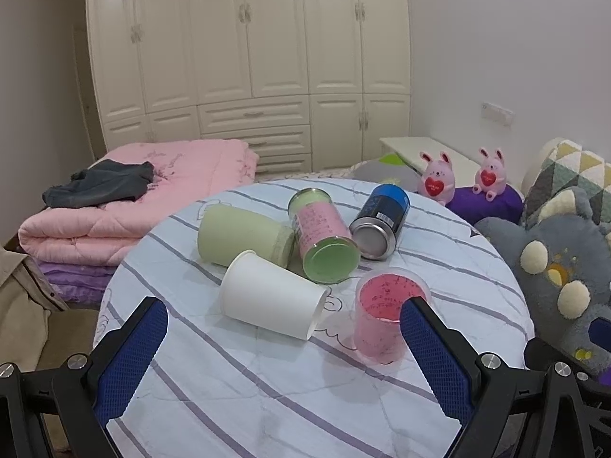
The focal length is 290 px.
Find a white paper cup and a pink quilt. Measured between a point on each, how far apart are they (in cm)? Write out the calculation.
White paper cup: at (260, 293), depth ≈ 24.6 cm
Pink quilt: at (202, 168), depth ≈ 118.6 cm
Gap in the image plane ≈ 41.0 cm
Depth gap = 118.6 - 24.6 = 94.0 cm
Straight-line distance = √(gap in the image plane² + depth gap²) = √(41.0² + 94.0²) = 102.6 cm
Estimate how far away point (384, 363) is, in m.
0.224
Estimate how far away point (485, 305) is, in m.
0.257
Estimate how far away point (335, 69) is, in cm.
180.7
